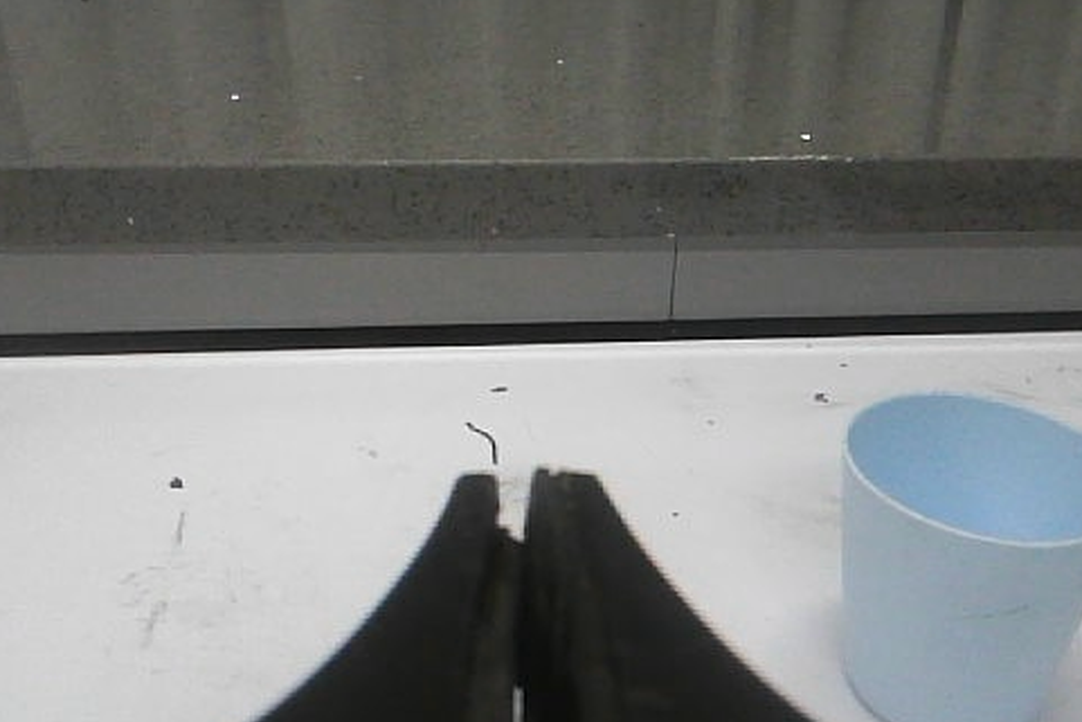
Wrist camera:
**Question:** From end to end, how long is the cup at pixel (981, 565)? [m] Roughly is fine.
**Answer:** roughly 0.10 m

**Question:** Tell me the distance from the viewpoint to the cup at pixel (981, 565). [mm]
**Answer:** roughly 283 mm

